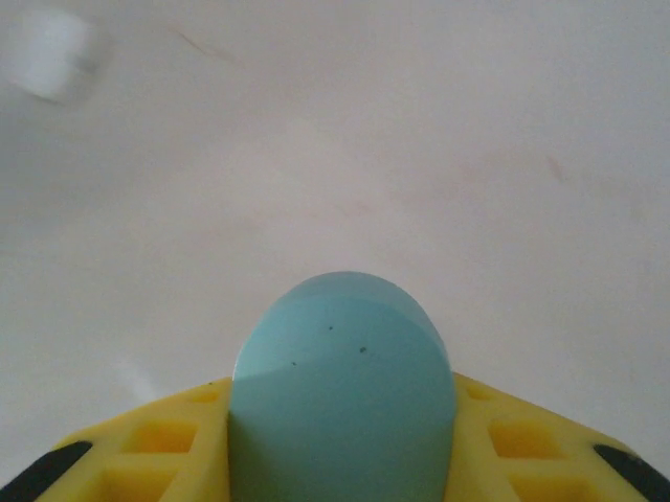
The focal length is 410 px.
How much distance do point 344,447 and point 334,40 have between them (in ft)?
0.778

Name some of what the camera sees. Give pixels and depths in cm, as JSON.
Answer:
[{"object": "pale blue case", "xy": [344, 408], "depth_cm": 6.8}]

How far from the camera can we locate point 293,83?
244mm

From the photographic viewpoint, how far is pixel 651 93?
0.200m

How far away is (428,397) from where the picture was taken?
0.067m

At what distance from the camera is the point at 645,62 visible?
203mm

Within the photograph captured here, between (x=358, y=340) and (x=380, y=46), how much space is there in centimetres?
21.6

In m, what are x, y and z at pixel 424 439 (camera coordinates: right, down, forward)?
(0.016, 0.032, 0.069)

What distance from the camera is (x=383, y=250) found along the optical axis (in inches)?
8.36

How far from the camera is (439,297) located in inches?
7.94

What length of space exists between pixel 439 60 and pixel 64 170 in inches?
9.69

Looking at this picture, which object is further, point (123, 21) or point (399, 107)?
point (123, 21)

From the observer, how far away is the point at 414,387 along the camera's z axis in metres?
0.067

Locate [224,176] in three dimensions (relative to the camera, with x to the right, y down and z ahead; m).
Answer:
(-0.063, -0.043, 0.241)

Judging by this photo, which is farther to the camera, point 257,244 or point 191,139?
point 191,139

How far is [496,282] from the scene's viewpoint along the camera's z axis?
0.647ft

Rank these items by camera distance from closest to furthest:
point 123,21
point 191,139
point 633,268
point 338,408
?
point 338,408
point 633,268
point 191,139
point 123,21

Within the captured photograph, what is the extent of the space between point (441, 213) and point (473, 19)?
0.115m
